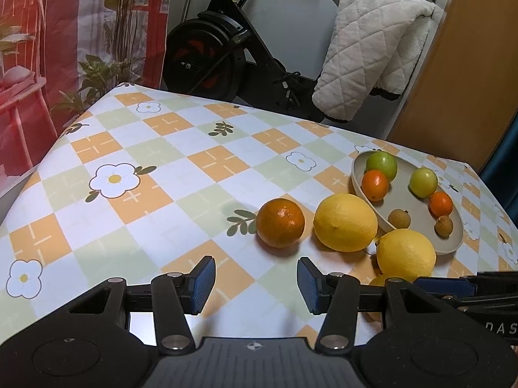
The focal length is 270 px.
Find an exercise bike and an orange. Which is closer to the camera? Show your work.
Exercise bike: pixel (205, 62), depth ~ 110.0 cm
Orange: pixel (279, 217), depth ~ 22.5 cm
Comparison: 22.5 < 110.0
Closer: orange
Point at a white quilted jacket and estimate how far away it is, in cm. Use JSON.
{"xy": [382, 26], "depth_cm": 61.7}
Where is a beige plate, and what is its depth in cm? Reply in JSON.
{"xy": [400, 197], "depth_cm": 35.1}
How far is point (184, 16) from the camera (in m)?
1.211
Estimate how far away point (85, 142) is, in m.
0.291
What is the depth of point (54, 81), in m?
0.547
